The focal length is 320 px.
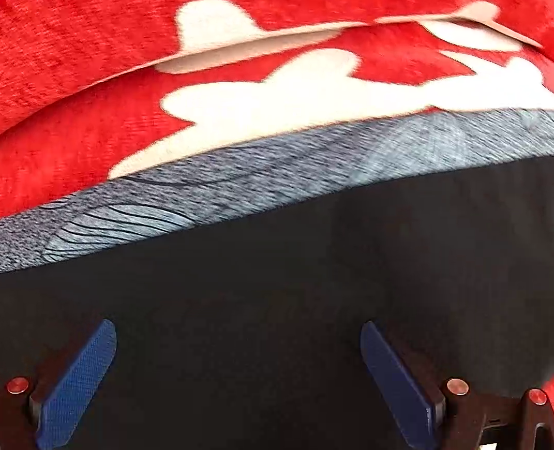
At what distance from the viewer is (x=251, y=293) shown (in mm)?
130

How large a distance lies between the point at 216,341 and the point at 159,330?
25 millimetres

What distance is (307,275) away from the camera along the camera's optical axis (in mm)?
133

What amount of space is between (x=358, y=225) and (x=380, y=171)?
0.099 ft

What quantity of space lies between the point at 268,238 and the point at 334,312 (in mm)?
42

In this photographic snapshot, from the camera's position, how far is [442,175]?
5.86 inches

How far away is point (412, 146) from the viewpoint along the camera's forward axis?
0.151 m

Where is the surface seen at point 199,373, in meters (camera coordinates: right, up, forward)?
(-0.030, -0.060, 0.117)

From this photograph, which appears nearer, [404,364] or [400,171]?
[404,364]

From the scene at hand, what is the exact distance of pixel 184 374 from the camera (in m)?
0.117

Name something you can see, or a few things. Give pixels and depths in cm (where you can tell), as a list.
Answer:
- red plush cover (132, 5)
- grey patterned waistband (235, 181)
- black pants (287, 290): 13.0 cm

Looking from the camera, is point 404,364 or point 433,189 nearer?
point 404,364

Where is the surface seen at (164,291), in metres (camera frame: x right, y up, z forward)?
(-0.048, -0.029, 0.130)

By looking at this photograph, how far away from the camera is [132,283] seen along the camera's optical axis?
13.1cm

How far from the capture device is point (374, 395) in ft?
0.376

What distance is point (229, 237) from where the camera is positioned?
0.453ft

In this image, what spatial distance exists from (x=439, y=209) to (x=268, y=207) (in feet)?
0.276
